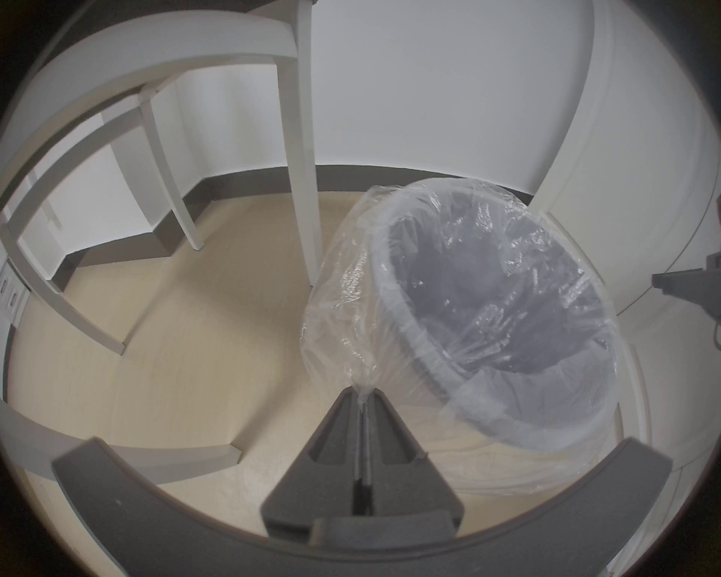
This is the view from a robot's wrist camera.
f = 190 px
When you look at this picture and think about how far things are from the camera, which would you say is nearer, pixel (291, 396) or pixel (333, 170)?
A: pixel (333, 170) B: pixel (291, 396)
B
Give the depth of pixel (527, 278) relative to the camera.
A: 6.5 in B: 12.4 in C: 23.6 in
A
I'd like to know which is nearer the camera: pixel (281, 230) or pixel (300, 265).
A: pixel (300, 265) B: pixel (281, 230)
A
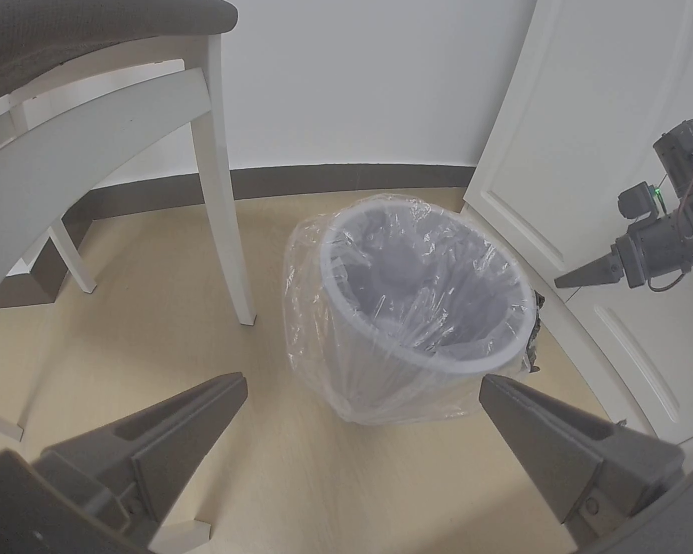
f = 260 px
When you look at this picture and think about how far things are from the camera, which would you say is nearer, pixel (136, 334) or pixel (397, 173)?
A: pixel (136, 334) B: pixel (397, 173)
A
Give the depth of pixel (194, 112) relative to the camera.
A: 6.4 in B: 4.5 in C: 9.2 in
A
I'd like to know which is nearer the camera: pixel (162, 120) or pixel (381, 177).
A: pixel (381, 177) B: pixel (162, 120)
B
